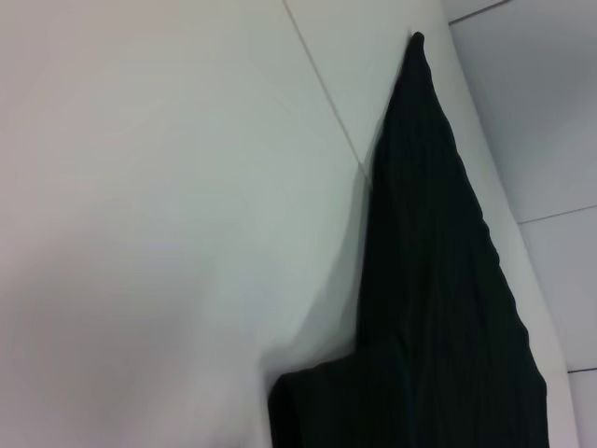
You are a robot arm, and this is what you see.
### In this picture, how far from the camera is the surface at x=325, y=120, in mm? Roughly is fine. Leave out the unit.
323

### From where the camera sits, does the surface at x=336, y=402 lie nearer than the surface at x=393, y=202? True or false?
true

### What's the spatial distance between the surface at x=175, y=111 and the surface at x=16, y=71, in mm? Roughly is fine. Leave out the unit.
63

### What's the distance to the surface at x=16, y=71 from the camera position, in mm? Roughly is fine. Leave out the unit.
143

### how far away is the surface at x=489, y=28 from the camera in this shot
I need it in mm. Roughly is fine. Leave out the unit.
823

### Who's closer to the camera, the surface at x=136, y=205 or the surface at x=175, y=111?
surface at x=136, y=205

